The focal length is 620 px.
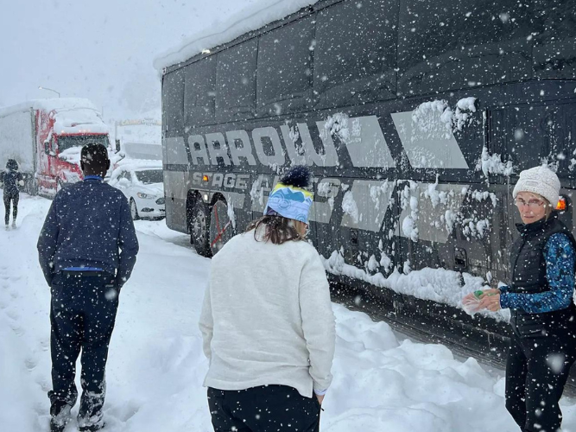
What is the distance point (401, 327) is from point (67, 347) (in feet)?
13.6

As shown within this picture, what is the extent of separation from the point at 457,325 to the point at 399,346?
175 centimetres

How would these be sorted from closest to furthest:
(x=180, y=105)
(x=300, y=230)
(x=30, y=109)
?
(x=300, y=230)
(x=180, y=105)
(x=30, y=109)

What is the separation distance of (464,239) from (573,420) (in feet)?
6.21

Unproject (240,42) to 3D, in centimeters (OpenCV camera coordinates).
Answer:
(-75, -266, 966)

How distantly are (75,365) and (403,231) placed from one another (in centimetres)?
354

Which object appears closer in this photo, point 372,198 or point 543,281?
point 543,281

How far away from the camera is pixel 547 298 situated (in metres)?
3.14

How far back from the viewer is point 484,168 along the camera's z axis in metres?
5.49

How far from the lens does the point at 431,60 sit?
19.8ft

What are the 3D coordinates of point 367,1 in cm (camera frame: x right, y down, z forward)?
(84, -229, 685)

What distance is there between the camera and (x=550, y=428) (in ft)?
10.6

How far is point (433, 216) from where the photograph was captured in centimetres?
603

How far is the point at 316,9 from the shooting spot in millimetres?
7734

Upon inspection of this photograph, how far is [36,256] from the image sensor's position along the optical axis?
33.7ft

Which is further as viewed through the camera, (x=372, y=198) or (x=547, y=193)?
(x=372, y=198)

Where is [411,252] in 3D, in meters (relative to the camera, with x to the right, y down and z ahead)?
(1.22, 0.37, 6.35)

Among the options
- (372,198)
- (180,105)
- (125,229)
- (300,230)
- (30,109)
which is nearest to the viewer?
(300,230)

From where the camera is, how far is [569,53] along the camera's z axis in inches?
186

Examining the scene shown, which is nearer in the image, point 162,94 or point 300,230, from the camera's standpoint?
point 300,230

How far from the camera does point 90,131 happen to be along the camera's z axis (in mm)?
23551

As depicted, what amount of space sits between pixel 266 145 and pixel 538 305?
19.6ft

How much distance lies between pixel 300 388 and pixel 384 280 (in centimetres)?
450
